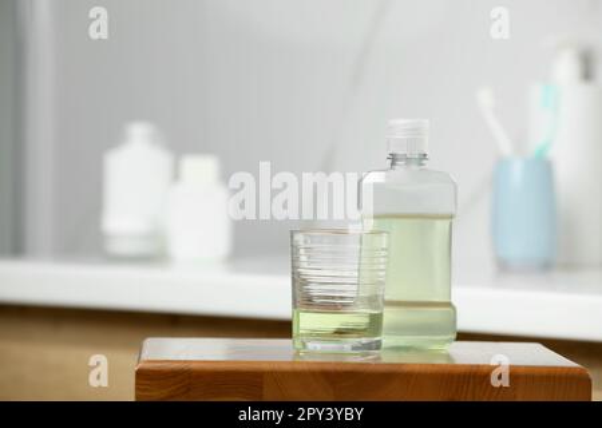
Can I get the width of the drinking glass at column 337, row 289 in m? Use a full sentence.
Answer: The span of the drinking glass at column 337, row 289 from edge to edge is 0.08 m.
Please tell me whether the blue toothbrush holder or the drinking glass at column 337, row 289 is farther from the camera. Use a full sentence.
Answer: Between the drinking glass at column 337, row 289 and the blue toothbrush holder, the one that lies farther from the camera is the blue toothbrush holder.
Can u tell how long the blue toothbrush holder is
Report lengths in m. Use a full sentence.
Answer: The actual length of the blue toothbrush holder is close to 0.13 m.
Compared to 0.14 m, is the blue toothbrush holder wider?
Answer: no
